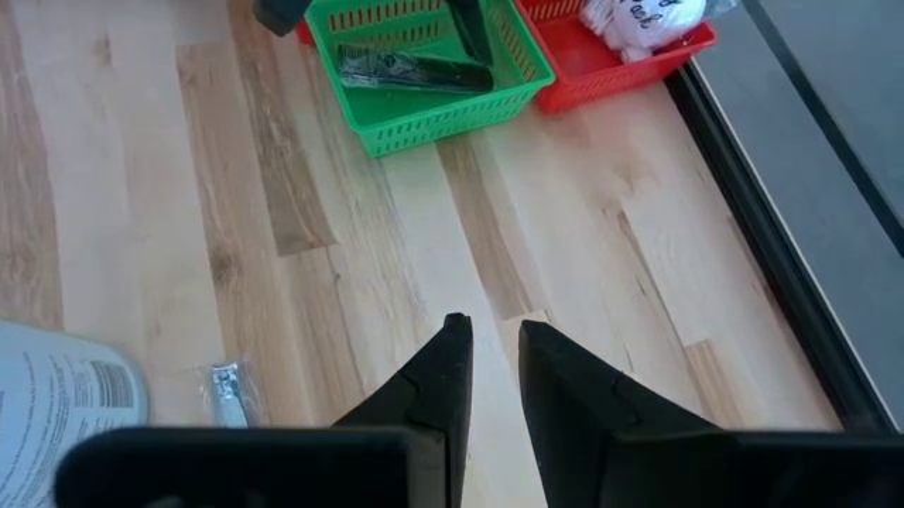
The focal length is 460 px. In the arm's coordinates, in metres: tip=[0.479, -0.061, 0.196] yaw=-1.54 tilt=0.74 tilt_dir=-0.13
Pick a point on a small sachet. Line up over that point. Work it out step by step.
Small sachet: at (226, 392)
Spot straight below the gripper: (422, 397)
Error right in the image ~ -0.122 m
Error up in the image ~ 0.001 m
Image right, in the arm's axes = (cos(yaw), sin(yaw)) = (cos(-1.54), sin(-1.54)) = (0.031, -1.000)
Image up, in the arm's axes = (-sin(yaw), cos(yaw)) = (1.000, 0.031)
Move = error right * image right + error up * image up = -0.122 * (0.031, -1.000) + 0.001 * (1.000, 0.031) = (-0.003, 0.122) m
Target = tip + move = (0.479, -0.061) + (-0.003, 0.122) = (0.476, 0.061) m
Length of the move = sqrt((-0.003)**2 + 0.122**2) = 0.122 m
Lined up before the move (within 0.02 m)? 0.122 >= 0.02, so no
